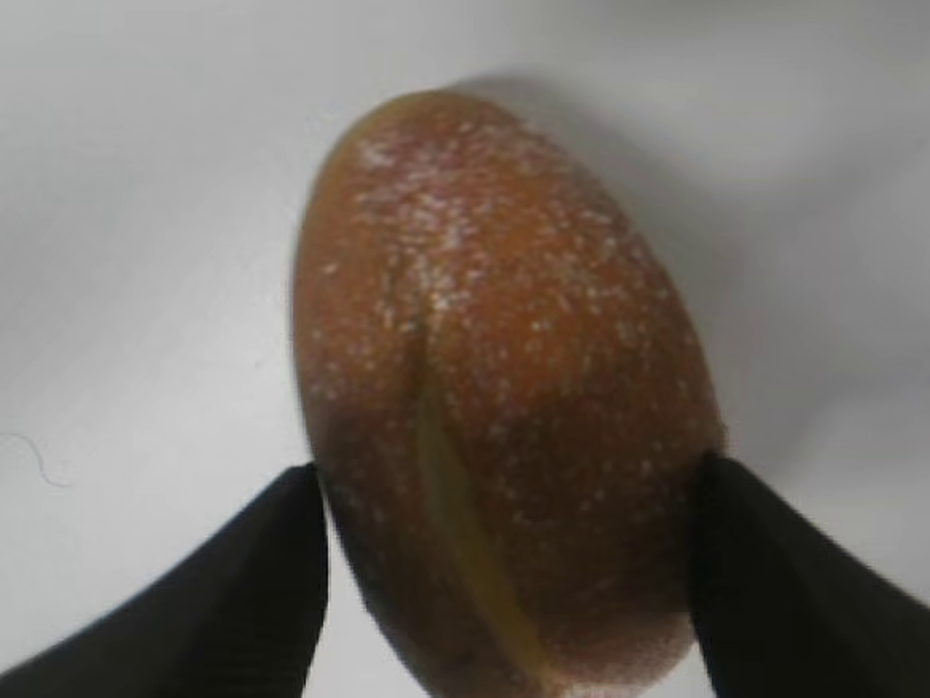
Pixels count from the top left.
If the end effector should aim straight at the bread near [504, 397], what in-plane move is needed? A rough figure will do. Left 0 mm and up 25 mm.
